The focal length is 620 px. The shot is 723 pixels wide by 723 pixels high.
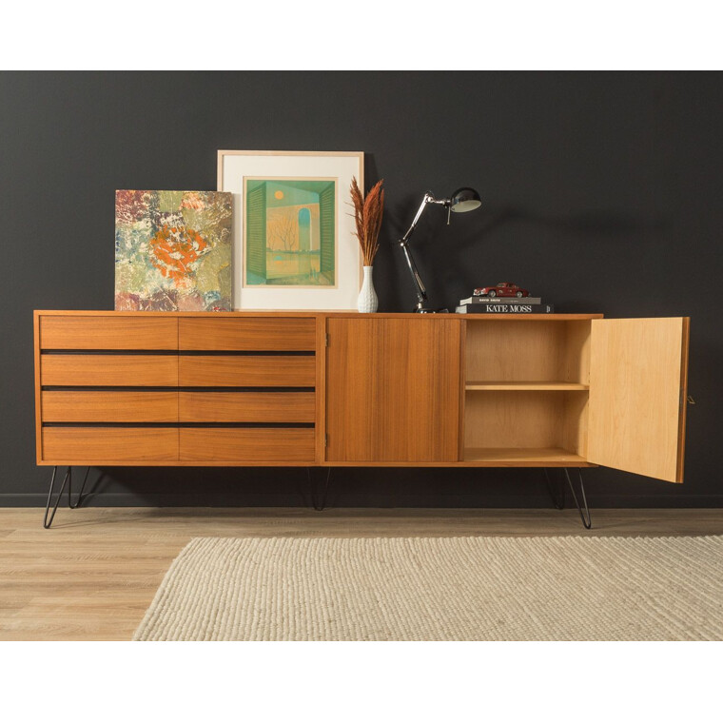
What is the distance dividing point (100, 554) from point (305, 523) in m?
0.85

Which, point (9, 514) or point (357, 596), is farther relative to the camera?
point (9, 514)

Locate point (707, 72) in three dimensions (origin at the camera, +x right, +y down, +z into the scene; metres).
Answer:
(1.69, -1.41, 3.04)

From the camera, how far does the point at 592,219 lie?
120 inches

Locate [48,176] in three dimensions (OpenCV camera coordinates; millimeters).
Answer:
(-1503, -890, 2977)

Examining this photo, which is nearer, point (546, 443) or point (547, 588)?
point (547, 588)

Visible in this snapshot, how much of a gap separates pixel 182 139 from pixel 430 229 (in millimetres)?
1274

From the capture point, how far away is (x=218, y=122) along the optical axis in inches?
117

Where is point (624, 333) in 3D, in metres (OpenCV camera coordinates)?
(1.05, -0.11, 2.49)

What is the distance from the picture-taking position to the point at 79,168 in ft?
9.78

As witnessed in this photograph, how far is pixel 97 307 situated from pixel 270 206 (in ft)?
3.16

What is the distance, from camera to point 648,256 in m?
3.06

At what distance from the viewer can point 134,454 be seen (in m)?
2.64

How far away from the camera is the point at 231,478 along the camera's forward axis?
3.03m

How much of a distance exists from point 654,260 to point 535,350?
0.75 meters

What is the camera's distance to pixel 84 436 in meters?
2.63

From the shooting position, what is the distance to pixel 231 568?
2.21 m

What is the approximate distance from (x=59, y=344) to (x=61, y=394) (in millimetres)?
209

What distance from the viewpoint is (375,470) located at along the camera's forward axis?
3039 millimetres

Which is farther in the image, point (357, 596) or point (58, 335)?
point (58, 335)

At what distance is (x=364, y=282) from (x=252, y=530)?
1.21 m
